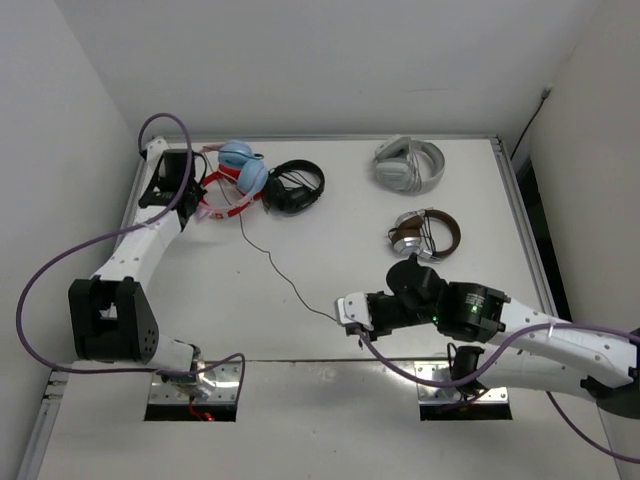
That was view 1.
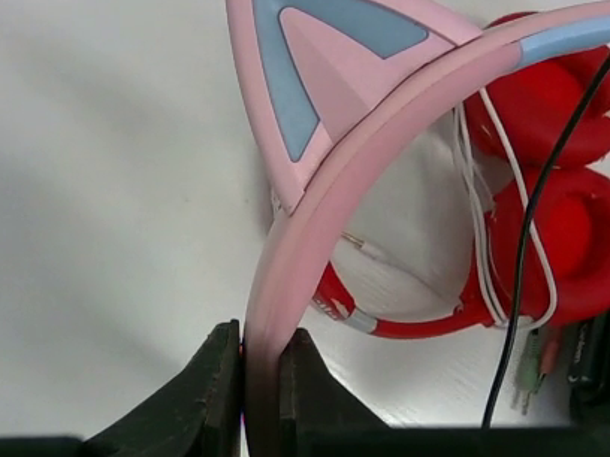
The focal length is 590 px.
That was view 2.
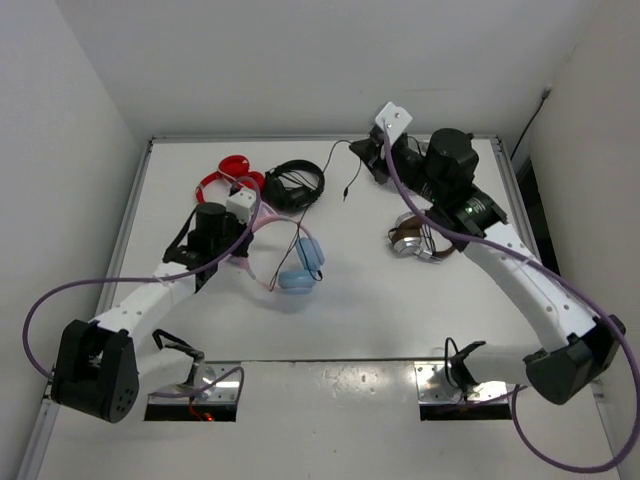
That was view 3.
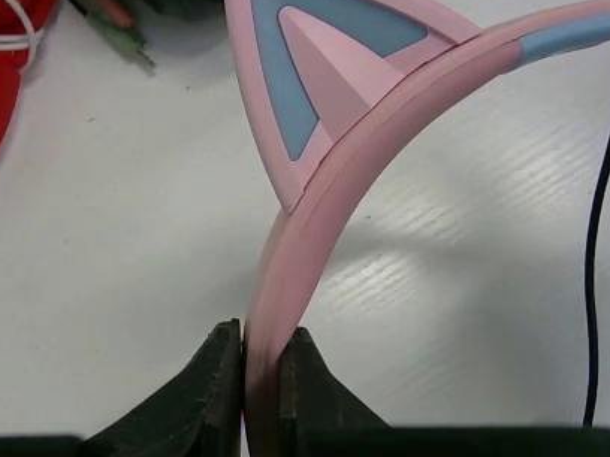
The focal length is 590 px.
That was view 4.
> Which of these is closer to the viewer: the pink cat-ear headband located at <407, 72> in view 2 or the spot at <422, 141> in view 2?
the pink cat-ear headband located at <407, 72> in view 2
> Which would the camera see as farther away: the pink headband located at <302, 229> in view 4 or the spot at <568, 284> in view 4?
the spot at <568, 284> in view 4
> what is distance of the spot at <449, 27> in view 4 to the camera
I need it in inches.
roughly 4.7 in
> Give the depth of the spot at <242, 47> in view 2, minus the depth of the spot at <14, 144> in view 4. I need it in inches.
-6.8 in
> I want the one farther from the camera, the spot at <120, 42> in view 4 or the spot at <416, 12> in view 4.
the spot at <120, 42> in view 4
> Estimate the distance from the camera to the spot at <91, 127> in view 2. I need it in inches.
roughly 12.4 in
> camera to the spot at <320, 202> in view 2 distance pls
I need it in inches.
roughly 4.6 in
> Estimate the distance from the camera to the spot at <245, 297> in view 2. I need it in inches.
roughly 12.5 in
